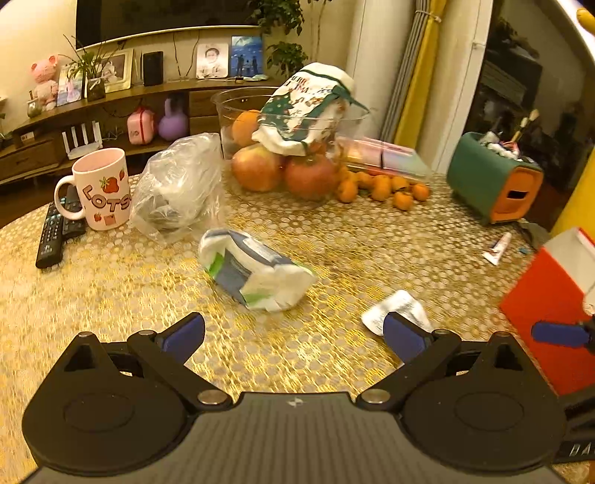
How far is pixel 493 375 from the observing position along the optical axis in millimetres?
57

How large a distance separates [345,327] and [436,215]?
1.014ft

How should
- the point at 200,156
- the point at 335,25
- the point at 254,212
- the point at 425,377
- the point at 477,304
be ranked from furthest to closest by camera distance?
the point at 335,25
the point at 254,212
the point at 200,156
the point at 477,304
the point at 425,377

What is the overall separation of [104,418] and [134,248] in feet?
1.025

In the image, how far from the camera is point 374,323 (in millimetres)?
258

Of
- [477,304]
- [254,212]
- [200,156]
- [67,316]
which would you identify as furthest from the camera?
[254,212]

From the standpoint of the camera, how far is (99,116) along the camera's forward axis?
1209mm

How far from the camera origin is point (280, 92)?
37.6 cm

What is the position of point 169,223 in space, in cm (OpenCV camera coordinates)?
(-15.1, -3.0, 31.2)

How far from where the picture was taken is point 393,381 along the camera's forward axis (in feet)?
0.215

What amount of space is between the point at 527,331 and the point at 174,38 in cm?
192.7

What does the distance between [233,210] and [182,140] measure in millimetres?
151

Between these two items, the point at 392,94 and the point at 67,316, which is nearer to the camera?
the point at 67,316

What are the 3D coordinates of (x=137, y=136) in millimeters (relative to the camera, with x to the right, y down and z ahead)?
(-846, -598, 1236)

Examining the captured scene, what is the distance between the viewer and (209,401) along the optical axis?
0.057m

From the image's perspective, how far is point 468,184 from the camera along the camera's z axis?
1.453 ft

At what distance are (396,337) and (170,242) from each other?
0.957ft

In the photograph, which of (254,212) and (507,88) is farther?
(507,88)

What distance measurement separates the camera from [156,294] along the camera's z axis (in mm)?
265

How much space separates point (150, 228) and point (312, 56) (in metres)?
1.564

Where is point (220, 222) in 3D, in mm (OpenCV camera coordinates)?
(-95, -32, 350)

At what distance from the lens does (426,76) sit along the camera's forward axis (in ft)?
3.865

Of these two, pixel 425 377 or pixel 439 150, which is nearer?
pixel 425 377
